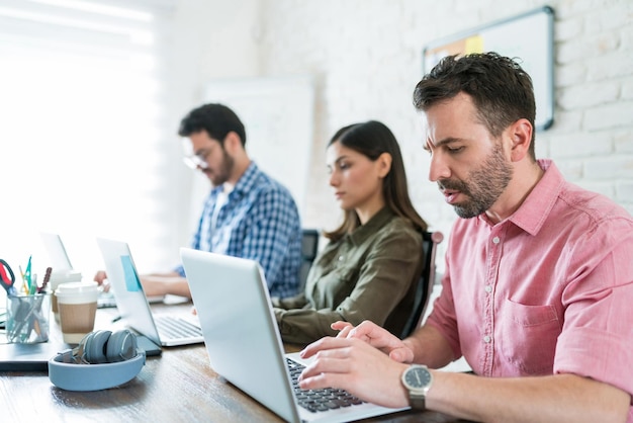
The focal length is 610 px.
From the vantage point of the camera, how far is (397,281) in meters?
1.62

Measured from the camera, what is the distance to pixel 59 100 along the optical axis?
129 inches

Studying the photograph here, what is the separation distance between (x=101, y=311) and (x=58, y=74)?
1.90 metres

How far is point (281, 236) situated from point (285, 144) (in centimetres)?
118

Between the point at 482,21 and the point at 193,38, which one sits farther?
the point at 193,38

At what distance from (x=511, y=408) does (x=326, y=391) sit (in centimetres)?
29

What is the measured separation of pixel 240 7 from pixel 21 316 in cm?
290

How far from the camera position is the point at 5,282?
139 centimetres

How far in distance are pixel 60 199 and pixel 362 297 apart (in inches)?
90.3

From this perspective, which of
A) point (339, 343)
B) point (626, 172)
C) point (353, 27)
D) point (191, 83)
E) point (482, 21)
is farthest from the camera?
point (191, 83)

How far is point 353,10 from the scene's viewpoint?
10.2ft

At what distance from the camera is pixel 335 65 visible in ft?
10.7

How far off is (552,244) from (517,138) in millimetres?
231

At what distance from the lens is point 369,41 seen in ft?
9.78

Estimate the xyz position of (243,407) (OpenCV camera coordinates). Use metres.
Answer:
(-0.12, 0.31, 0.97)

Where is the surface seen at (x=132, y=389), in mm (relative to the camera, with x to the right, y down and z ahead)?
(-320, 309, 1065)

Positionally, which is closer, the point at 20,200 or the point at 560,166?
the point at 560,166

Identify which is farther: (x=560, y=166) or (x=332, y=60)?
(x=332, y=60)

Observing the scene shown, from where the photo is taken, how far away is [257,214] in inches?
93.7

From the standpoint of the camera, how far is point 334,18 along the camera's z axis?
3.27 meters

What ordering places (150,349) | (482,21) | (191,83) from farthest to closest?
(191,83) > (482,21) > (150,349)

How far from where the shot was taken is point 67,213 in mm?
3301

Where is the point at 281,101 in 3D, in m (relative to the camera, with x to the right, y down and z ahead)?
(-0.20, -0.62, 3.45)
